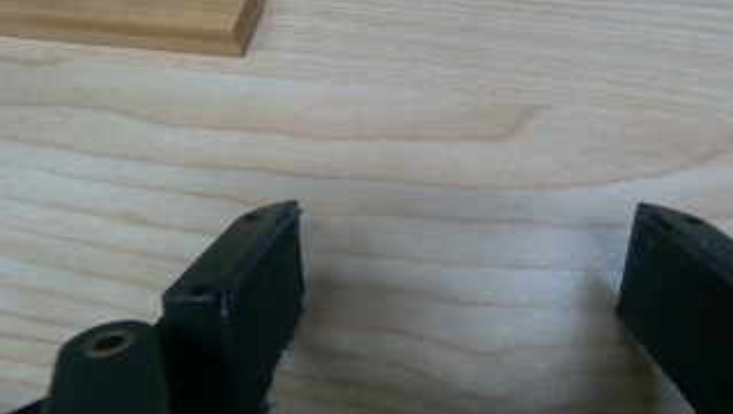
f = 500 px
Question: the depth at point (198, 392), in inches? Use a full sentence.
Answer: In camera coordinates, point (198, 392) has a depth of 2.7 inches.

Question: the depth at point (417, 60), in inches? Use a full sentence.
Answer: In camera coordinates, point (417, 60) has a depth of 5.5 inches.

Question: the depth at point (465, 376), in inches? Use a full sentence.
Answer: In camera coordinates, point (465, 376) has a depth of 3.8 inches.

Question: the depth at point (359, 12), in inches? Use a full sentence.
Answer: In camera coordinates, point (359, 12) has a depth of 6.0 inches.

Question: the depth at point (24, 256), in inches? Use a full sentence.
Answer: In camera coordinates, point (24, 256) has a depth of 4.7 inches.

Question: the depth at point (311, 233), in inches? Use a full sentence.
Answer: In camera coordinates, point (311, 233) has a depth of 4.5 inches.

